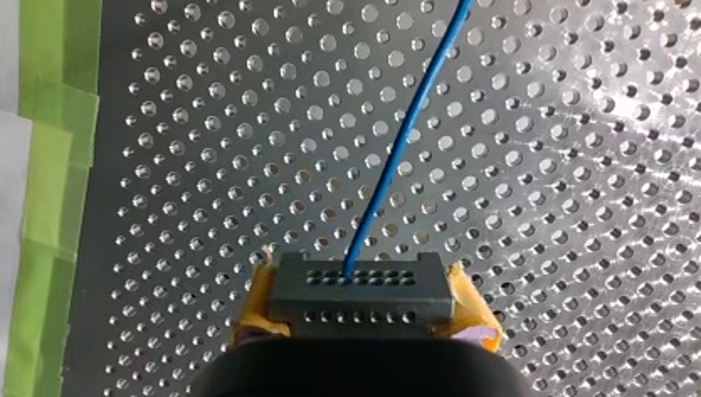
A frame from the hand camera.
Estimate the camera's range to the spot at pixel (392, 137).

approx. 30 centimeters

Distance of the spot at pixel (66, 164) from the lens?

approx. 33 centimeters

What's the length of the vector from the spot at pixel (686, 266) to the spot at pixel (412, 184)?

approx. 17 centimeters

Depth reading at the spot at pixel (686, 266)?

approx. 31 centimeters

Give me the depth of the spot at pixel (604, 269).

approx. 31 centimeters

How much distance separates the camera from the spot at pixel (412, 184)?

approx. 31 centimeters

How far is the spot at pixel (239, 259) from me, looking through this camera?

approx. 33 centimeters

